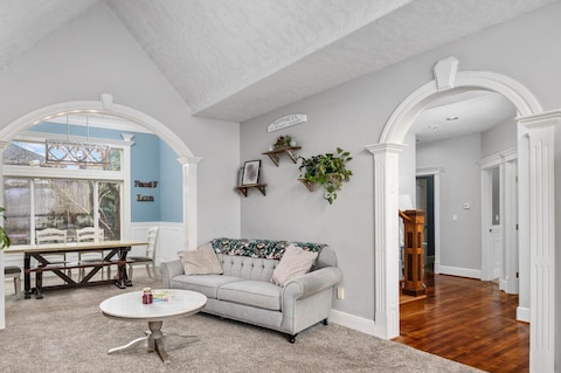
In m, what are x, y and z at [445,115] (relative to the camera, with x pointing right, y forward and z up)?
(2.40, 5.92, 1.03)

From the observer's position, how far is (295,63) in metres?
3.63

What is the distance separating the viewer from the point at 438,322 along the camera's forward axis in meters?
4.32

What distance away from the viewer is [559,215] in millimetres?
2711

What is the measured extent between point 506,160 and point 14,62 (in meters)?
6.59

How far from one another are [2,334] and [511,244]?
641 centimetres

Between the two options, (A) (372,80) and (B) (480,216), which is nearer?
(A) (372,80)

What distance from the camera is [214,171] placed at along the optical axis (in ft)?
17.7

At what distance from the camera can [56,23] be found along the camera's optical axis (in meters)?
4.01

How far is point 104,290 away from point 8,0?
4224mm

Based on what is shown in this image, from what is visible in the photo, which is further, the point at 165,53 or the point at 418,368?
the point at 165,53

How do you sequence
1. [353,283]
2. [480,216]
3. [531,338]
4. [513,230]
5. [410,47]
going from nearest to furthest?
1. [531,338]
2. [410,47]
3. [353,283]
4. [513,230]
5. [480,216]

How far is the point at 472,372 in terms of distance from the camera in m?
2.96

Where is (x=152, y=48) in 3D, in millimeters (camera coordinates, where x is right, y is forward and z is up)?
(-1605, 4731, 1712)

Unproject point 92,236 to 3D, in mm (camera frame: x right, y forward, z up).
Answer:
(-3475, 6708, -929)

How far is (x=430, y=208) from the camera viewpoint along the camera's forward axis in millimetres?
8609

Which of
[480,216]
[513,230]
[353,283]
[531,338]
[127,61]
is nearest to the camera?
[531,338]

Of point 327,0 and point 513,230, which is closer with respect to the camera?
point 327,0

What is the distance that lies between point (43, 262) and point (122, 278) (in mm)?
1176

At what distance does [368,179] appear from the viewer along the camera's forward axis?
155 inches

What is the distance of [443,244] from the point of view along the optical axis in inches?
308

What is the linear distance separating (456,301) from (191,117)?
14.5ft

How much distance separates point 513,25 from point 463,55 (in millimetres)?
363
